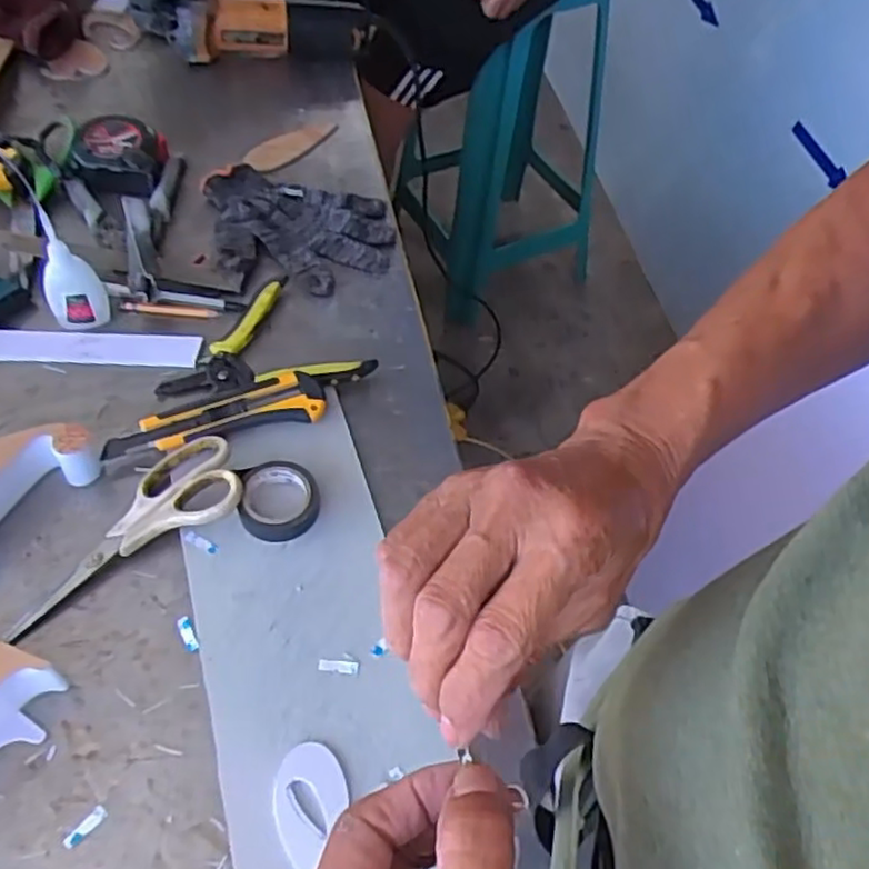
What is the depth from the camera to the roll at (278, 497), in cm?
56.2
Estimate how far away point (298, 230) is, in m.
0.728
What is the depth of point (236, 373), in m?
0.634
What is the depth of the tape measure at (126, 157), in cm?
77.0
